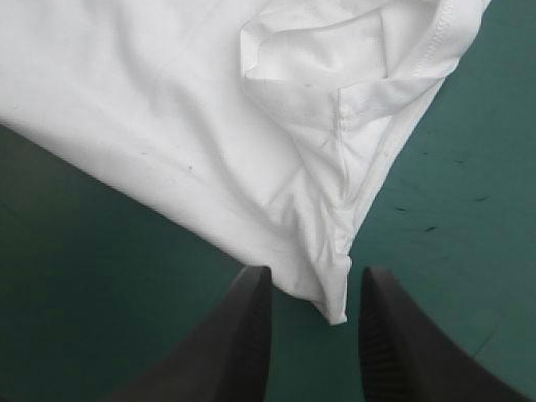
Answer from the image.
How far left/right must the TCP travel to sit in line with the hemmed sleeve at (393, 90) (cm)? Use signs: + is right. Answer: +4.3
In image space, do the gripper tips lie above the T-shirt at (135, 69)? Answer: No.
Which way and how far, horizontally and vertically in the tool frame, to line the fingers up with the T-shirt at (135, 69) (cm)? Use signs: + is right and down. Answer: -10.3, -2.2
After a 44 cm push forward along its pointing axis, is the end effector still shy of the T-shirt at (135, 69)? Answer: No.
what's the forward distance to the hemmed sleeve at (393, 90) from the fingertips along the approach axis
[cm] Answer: 16.4
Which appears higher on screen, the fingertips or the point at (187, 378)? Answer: The fingertips.
